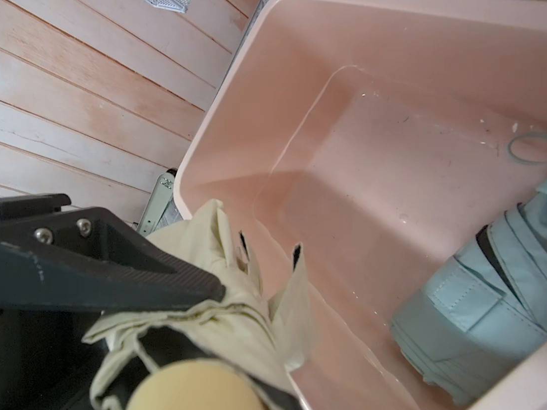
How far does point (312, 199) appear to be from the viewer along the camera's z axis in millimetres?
409

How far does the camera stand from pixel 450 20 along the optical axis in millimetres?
204

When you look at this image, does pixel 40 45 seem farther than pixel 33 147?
No

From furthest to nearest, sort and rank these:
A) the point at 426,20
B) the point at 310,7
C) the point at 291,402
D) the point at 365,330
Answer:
1. the point at 365,330
2. the point at 310,7
3. the point at 426,20
4. the point at 291,402

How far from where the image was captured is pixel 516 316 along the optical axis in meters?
0.240

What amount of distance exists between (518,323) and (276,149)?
0.241m

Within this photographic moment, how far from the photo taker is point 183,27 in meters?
0.576

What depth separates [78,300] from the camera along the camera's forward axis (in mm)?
82

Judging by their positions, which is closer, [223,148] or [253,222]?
[223,148]

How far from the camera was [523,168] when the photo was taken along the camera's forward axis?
29.6 centimetres

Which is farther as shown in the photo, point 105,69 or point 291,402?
point 105,69

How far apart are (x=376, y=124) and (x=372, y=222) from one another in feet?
0.317

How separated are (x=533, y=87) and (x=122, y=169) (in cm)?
58.8

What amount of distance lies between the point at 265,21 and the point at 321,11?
0.049 meters

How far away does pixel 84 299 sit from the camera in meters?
0.082

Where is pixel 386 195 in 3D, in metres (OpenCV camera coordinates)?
(0.102, -0.009, 0.355)

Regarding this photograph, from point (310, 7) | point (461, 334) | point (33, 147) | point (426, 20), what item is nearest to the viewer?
point (426, 20)

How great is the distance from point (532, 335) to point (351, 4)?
0.724 ft

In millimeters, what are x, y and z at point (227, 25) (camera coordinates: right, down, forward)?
(-89, -312, 618)

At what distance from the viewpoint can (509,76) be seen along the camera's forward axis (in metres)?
0.238

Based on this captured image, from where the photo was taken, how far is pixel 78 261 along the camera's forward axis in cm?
8.3

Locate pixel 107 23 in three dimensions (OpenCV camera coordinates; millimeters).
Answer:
(-272, -281, 502)

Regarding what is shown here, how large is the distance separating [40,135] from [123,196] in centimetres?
19.3
